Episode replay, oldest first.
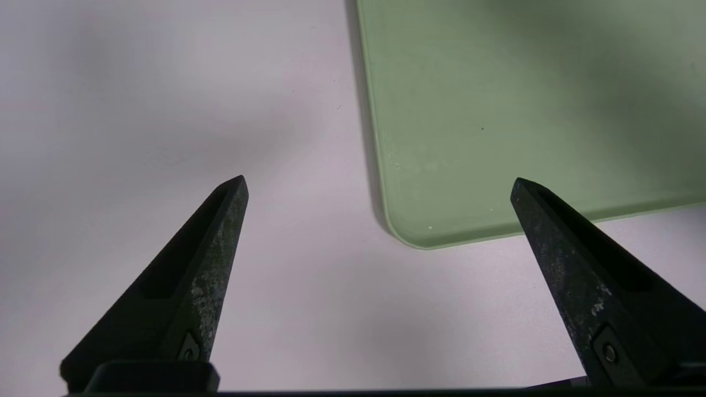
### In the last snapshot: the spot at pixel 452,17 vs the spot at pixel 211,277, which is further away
the spot at pixel 452,17

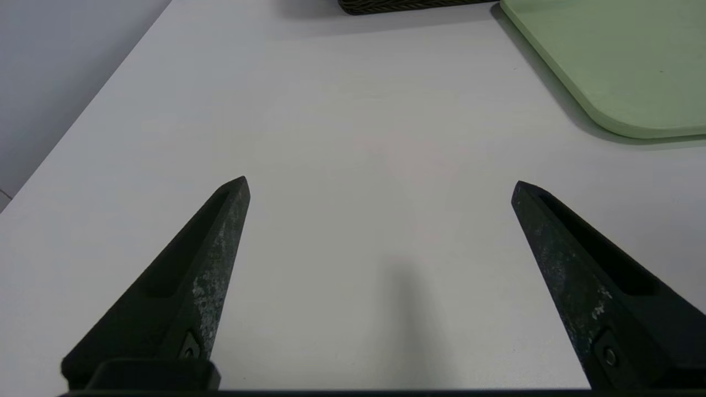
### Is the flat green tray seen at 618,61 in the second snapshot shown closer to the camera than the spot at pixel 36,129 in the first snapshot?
nope

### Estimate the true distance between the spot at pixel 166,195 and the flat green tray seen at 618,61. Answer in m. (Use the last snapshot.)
about 0.375 m

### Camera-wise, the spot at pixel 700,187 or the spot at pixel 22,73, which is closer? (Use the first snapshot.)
the spot at pixel 22,73

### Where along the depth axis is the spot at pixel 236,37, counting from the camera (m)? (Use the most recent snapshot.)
about 0.402 m

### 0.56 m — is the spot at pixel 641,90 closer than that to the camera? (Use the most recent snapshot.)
yep

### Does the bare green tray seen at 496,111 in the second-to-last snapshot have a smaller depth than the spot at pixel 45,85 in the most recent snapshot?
yep

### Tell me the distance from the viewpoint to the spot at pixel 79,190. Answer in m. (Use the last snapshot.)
about 0.255 m

